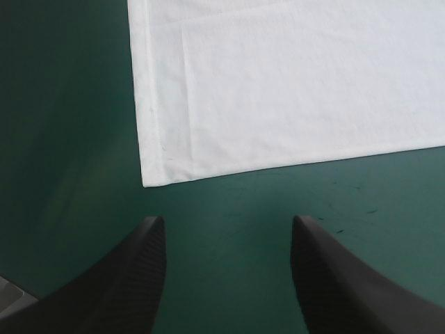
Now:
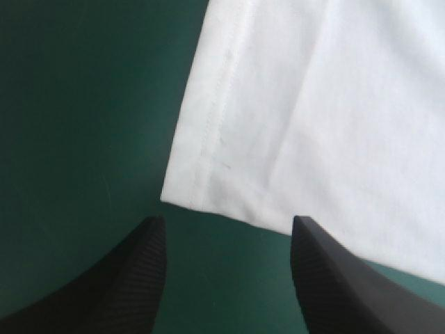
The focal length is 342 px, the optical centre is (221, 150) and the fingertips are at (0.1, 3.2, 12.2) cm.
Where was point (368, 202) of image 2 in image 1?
[240, 144]
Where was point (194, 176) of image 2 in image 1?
[156, 169]
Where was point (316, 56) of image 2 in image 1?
[189, 93]
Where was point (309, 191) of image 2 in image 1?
[212, 152]
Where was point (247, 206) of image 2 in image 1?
[186, 172]
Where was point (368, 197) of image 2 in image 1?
[239, 142]
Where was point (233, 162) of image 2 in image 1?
[172, 156]
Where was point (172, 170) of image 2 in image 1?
[144, 171]
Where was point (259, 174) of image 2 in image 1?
[186, 155]
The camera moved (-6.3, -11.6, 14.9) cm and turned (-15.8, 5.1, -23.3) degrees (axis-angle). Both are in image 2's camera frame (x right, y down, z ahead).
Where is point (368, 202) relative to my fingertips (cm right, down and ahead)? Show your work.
Same point in image 1: (240, 144)
Lens distortion: small
Corrected for the turn = (240, 144) rotated by (15.8, -5.1, 23.3) degrees = (231, 52)
Disparity in y = 52 − 202 = -150 px
Pixels from centre = 52 − 150 = -98 px
Depth = (focal length × move down − pixels from centre × move ahead) / disparity = (342 × (-11.6) − (-98) × 14.9) / (-150) = (-3967.2 − (-1460.2)) / (-150) = -2507 / (-150) = 16.7 cm
Right of the camera = (x − centre x) × depth / focal length = (368 − 221) × 16.7 / 342 = 7.2 cm
Down from the camera = (y − centre y) × depth / focal length = (202 − 150) × 16.7 / 342 = 2.5 cm
From the fingertips = (right, down, depth) − fingertips = (7.2, 2.5, 16.7) − (0.1, 3.2, 12.2) = (7.1, -0.7, 4.5) cm
Between the fingers? no
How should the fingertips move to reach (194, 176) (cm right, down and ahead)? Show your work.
Same point in image 1: (156, 169)
Lens distortion: small
Corrected for the turn = (156, 169) rotated by (15.8, -5.1, 23.3) degrees = (139, 40)
Disparity in y = 40 − 176 = -136 px
Pixels from centre = 40 − 150 = -110 px
Depth = (focal length × move down − pixels from centre × move ahead) / disparity = (342 × (-11.6) − (-110) × 14.9) / (-136) = (-3967.2 − (-1639)) / (-136) = -2328.2 / (-136) = 17.1 cm
Right of the camera = (x − centre x) × depth / focal length = (194 − 221) × 17.1 / 342 = -1.4 cm
Down from the camera = (y − centre y) × depth / focal length = (176 − 150) × 17.1 / 342 = 1.3 cm
From the fingertips = (right, down, depth) − fingertips = (-1.4, 1.3, 17.1) − (0.1, 3.2, 12.2) = (-1.5, -1.9, 4.9) cm
Between the fingers? no
